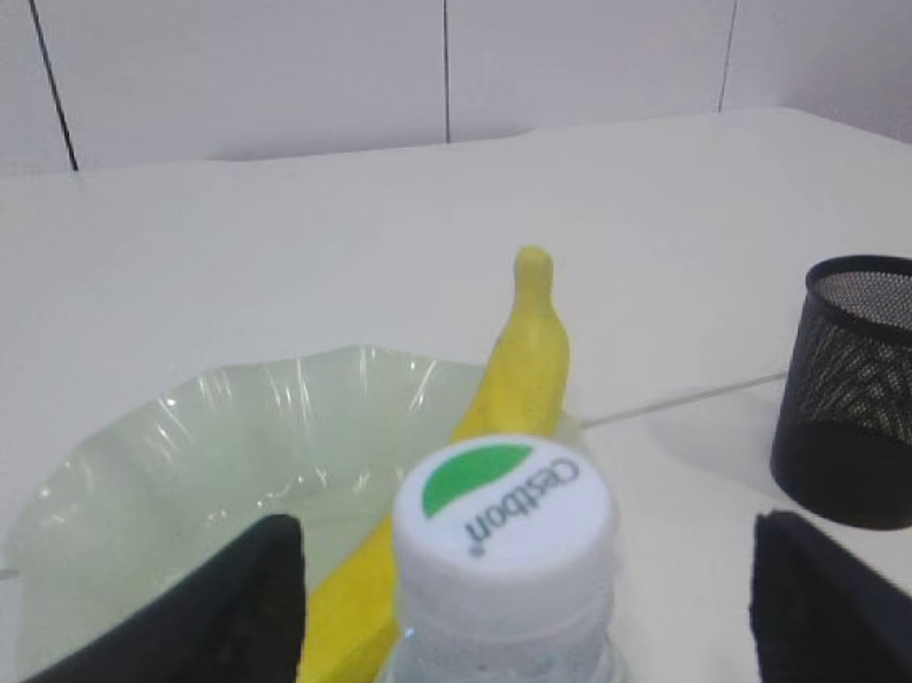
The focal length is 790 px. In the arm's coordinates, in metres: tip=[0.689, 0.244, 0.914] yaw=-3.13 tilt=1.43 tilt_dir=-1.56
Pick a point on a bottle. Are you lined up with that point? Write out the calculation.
Bottle: at (505, 678)
Where the gripper would land if lowered vertically: (531, 567)
Offset right in the image ≈ -0.003 m
Offset up in the image ≈ -0.013 m
Image right, in the arm's axes = (cos(yaw), sin(yaw)) = (cos(-3.13), sin(-3.13)) = (-1.000, -0.012)
Image up, in the arm's axes = (-sin(yaw), cos(yaw)) = (0.012, -1.000)
Move = offset right × image right + offset up × image up = -0.003 × (-1.000, -0.012) + (-0.013) × (0.012, -1.000) = (0.003, 0.013) m
Target = tip + move = (0.689, 0.244) + (0.003, 0.013) = (0.692, 0.257) m
Distance to move = √(0.003² + 0.013²) = 0.013 m
Lined up (within 0.02 m)? 0.013 < 0.02, so yes
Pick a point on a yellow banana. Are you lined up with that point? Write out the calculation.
Yellow banana: at (351, 625)
Where the gripper would land if lowered vertically: (531, 567)
Offset right in the image ≈ -0.054 m
Offset up in the image ≈ 0.107 m, ignoring height (the point only appears below the landing spot because of the viewpoint)
Image right, in the arm's axes = (cos(yaw), sin(yaw)) = (cos(-3.13), sin(-3.13)) = (-1.000, -0.012)
Image up, in the arm's axes = (-sin(yaw), cos(yaw)) = (0.012, -1.000)
Move = offset right × image right + offset up × image up = -0.054 × (-1.000, -0.012) + 0.107 × (0.012, -1.000) = (0.055, -0.106) m
Target = tip + move = (0.689, 0.244) + (0.055, -0.106) = (0.744, 0.138) m
Distance to move = √(0.055² + (-0.106)²) = 0.119 m
Lined up (within 0.02 m)? 0.119 ≥ 0.02, so no
